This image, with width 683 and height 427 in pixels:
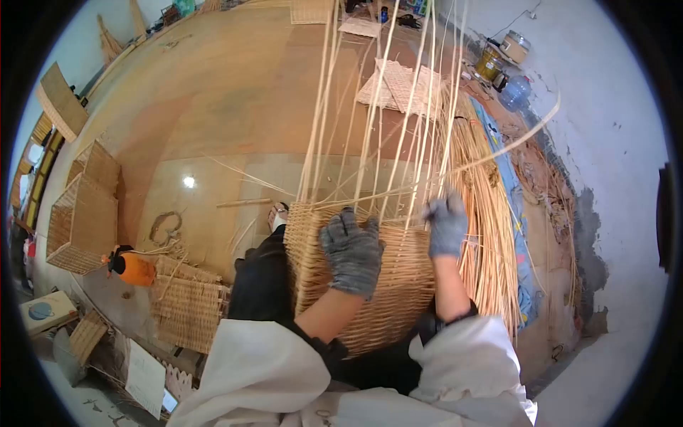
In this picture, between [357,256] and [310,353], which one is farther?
[357,256]

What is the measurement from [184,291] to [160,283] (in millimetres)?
125

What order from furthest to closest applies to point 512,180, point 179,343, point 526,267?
point 512,180 > point 526,267 > point 179,343

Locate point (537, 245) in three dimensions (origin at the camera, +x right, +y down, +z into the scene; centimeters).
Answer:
(117.7, 15.4, 89.3)

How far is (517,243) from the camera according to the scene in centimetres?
82.3

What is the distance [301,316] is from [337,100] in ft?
2.038

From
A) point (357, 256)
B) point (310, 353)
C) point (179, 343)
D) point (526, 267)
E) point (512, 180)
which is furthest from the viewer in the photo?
point (512, 180)

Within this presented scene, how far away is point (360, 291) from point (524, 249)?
3.463 feet

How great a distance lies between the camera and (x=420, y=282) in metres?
0.442

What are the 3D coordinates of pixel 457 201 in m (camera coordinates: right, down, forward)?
(0.194, -0.030, 0.324)

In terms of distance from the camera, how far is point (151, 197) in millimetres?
741

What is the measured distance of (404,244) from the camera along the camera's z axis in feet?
1.335

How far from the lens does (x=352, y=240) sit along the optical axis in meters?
0.310

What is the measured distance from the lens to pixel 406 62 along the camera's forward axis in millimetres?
1232

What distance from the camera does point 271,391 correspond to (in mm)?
189

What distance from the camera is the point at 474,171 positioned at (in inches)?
35.58

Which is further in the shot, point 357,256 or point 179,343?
point 179,343

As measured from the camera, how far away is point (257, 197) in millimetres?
868

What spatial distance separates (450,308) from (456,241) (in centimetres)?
10.7

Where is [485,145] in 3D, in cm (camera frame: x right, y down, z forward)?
(85.0, -43.0, 101.4)

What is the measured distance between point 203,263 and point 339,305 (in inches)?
27.51

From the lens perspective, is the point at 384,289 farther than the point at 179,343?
No

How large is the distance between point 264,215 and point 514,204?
1266 mm
